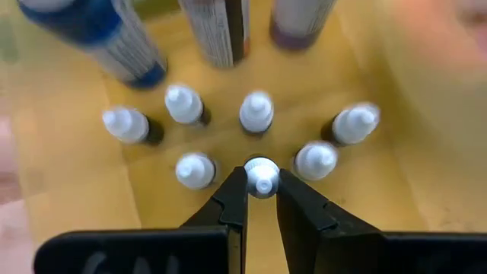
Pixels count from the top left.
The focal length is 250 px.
would the small bottle near (x=134, y=129) be more than 3.4 centimetres across
Return a boolean.

false

